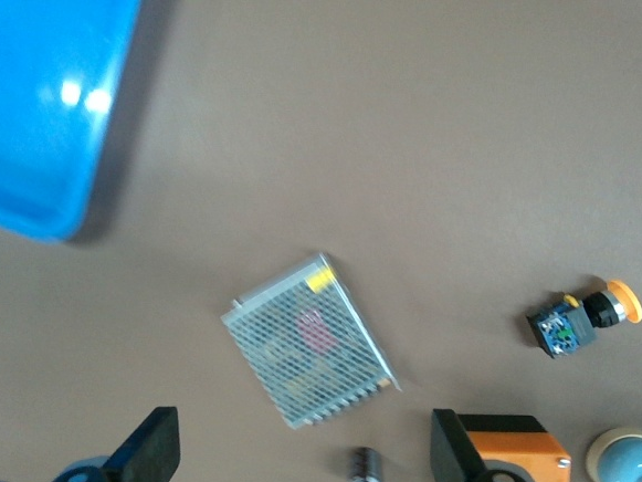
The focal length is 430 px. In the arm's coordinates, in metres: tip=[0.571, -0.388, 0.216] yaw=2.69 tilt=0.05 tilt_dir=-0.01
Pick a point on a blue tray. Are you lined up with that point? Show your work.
Blue tray: pixel (41, 123)
Going straight down, the gripper lands at: (330, 322)
Error right in the picture ≈ -0.254 m
Error up in the picture ≈ 0.170 m
Picture right, in the arm's axes = (cos(yaw), sin(yaw)) = (cos(2.69), sin(2.69)) = (-0.900, 0.436)
Picture up, in the arm's axes = (-sin(yaw), cos(yaw)) = (-0.436, -0.900)
Move = error right × picture right + error up × picture up = -0.254 × (-0.900, 0.436) + 0.170 × (-0.436, -0.900) = (0.154, -0.264) m
Target = tip + move = (0.571, -0.388) + (0.154, -0.264) = (0.725, -0.652) m
Length of the move = √(0.154² + (-0.264)²) = 0.306 m
Lined up (within 0.02 m)? 0.306 ≥ 0.02, so no
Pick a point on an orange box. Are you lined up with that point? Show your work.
Orange box: pixel (516, 443)
Going straight down, the gripper lands at: (330, 322)
Error right in the picture ≈ 0.146 m
Error up in the picture ≈ -0.095 m
Picture right, in the arm's axes = (cos(yaw), sin(yaw)) = (cos(2.69), sin(2.69)) = (-0.900, 0.436)
Picture up, in the arm's axes = (-sin(yaw), cos(yaw)) = (-0.436, -0.900)
Move = error right × picture right + error up × picture up = 0.146 × (-0.900, 0.436) + (-0.095) × (-0.436, -0.900) = (-0.090, 0.149) m
Target = tip + move = (0.571, -0.388) + (-0.090, 0.149) = (0.481, -0.239) m
Length of the move = √((-0.090)² + 0.149²) = 0.174 m
Lined up (within 0.02 m)? 0.174 ≥ 0.02, so no
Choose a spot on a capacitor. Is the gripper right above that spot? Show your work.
Capacitor: pixel (364, 477)
Going straight down, the gripper lands at: (330, 322)
Error right in the picture ≈ 0.026 m
Error up in the picture ≈ -0.131 m
Picture right, in the arm's axes = (cos(yaw), sin(yaw)) = (cos(2.69), sin(2.69)) = (-0.900, 0.436)
Picture up, in the arm's axes = (-sin(yaw), cos(yaw)) = (-0.436, -0.900)
Move = error right × picture right + error up × picture up = 0.026 × (-0.900, 0.436) + (-0.131) × (-0.436, -0.900) = (0.034, 0.129) m
Target = tip + move = (0.571, -0.388) + (0.034, 0.129) = (0.605, -0.259) m
Length of the move = √(0.034² + 0.129²) = 0.133 m
Lined up (within 0.02 m)? 0.133 ≥ 0.02, so no
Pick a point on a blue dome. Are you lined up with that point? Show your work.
Blue dome: pixel (634, 468)
Going straight down, the gripper lands at: (330, 322)
Error right in the picture ≈ 0.248 m
Error up in the picture ≈ -0.124 m
Picture right, in the arm's axes = (cos(yaw), sin(yaw)) = (cos(2.69), sin(2.69)) = (-0.900, 0.436)
Picture up, in the arm's axes = (-sin(yaw), cos(yaw)) = (-0.436, -0.900)
Move = error right × picture right + error up × picture up = 0.248 × (-0.900, 0.436) + (-0.124) × (-0.436, -0.900) = (-0.169, 0.220) m
Target = tip + move = (0.571, -0.388) + (-0.169, 0.220) = (0.402, -0.168) m
Length of the move = √((-0.169)² + 0.220²) = 0.277 m
Lined up (within 0.02 m)? 0.277 ≥ 0.02, so no
